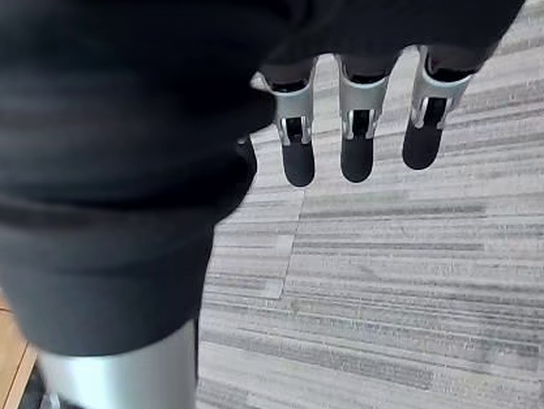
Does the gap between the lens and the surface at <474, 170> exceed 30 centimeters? yes
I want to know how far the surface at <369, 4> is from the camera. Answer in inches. approx. 2.8 inches
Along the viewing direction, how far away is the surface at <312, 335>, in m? approx. 0.680 meters
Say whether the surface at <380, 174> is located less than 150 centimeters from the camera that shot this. yes
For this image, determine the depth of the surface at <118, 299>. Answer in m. approx. 0.060 meters
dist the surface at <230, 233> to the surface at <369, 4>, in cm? approx. 84.7 centimeters
